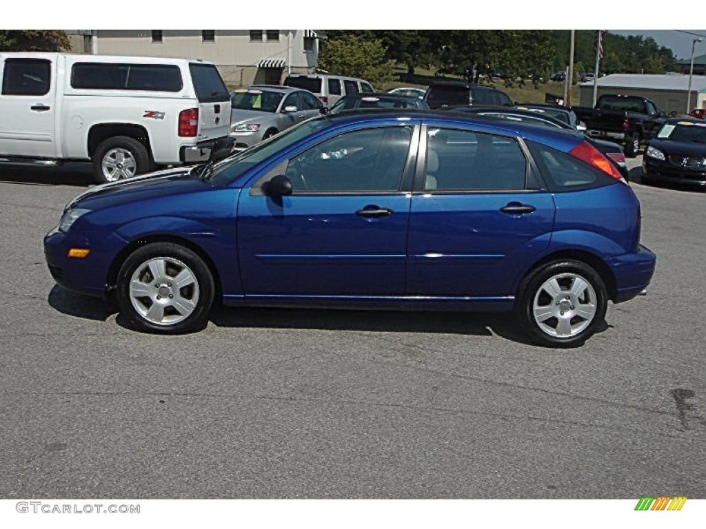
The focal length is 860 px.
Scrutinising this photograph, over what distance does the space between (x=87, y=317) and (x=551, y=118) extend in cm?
969

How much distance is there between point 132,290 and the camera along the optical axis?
240 inches

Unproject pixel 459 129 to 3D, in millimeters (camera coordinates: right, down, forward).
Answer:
(772, -977, 6227)

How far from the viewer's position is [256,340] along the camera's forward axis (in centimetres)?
612

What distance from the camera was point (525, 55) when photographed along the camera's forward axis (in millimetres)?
79938

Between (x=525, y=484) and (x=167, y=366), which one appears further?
(x=167, y=366)

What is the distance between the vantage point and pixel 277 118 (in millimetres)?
16797

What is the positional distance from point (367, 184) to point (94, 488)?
296 centimetres

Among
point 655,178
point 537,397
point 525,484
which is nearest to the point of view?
point 525,484

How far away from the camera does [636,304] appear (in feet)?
25.0

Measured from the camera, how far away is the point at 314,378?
5.45 metres

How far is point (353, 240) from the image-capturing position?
6.02 m

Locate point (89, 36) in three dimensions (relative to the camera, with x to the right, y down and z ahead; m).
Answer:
(-13.37, -11.62, 43.69)

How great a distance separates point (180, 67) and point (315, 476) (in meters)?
9.74

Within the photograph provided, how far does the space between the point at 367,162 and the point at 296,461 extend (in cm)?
255

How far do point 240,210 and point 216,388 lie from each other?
1.38 meters

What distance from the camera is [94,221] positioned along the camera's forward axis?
240 inches

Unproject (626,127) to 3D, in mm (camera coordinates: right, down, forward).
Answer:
(7391, -3700, 23234)

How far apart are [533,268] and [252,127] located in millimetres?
10686

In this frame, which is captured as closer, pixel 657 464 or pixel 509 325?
pixel 657 464

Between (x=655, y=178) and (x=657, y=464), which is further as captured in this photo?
(x=655, y=178)

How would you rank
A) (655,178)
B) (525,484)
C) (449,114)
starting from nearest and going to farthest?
(525,484) < (449,114) < (655,178)

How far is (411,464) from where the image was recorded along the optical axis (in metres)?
4.34
